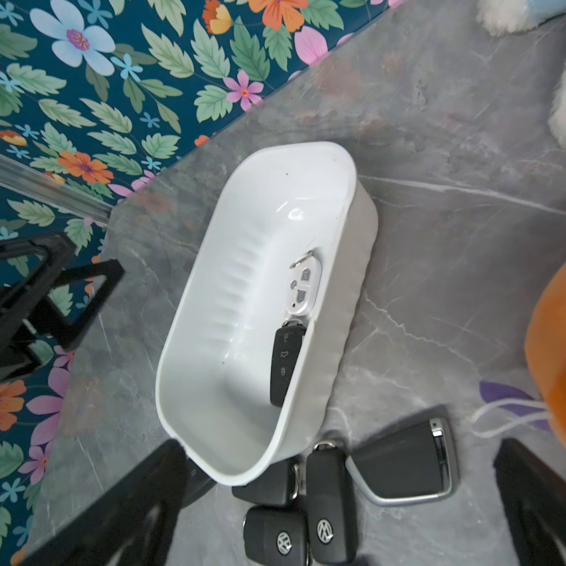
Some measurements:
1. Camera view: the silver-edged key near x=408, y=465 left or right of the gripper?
right
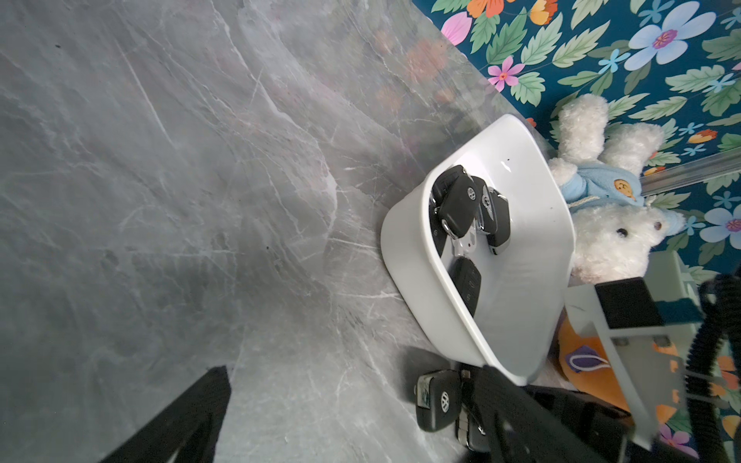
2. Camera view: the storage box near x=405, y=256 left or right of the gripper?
right
